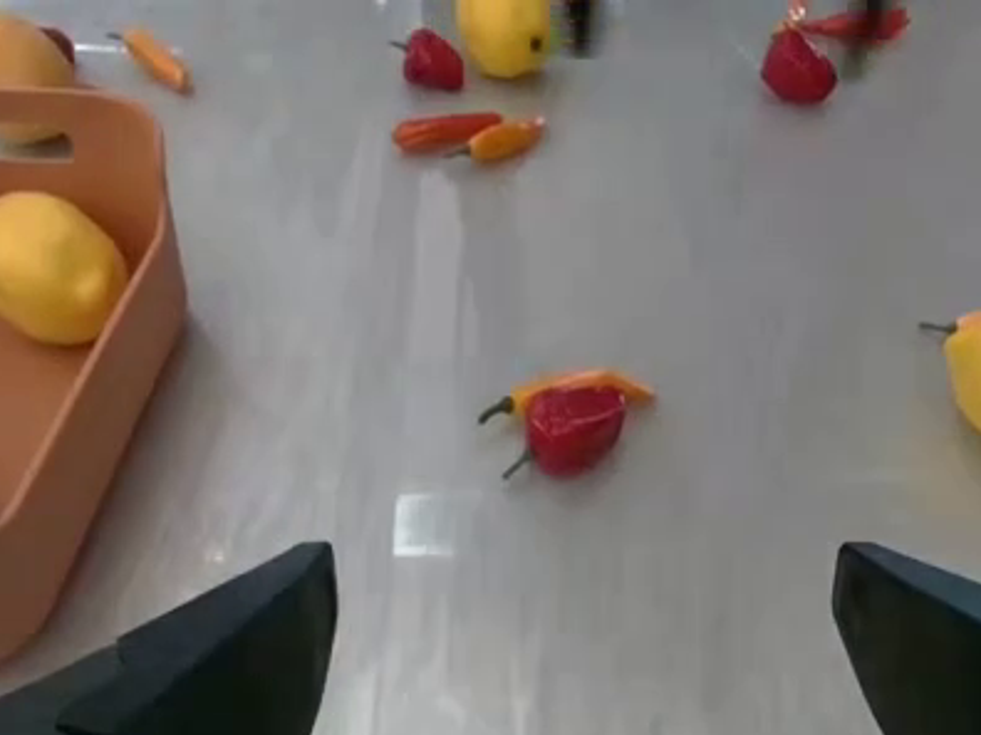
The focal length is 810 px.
Zoomed in at the bottom of this image and scrolling up, which of the fruit at pixel (40, 258) or the red berry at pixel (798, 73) comes into view first?

the fruit

If only the left half of the picture were kept, would the red berry be cropped out?

yes

Putting the fruit at pixel (40, 258) and the red berry in a lunchbox without changing their sideways order in the image, on which side does the red berry end up: right or left?

right

Moving the fruit at pixel (40, 258) the least distance sideways to touch a side border, which border, right or left, would it touch?

left

After exchanging the positions of the fruit at pixel (40, 258) and the red berry, would the camera see the red berry as the nearer of the two?

yes

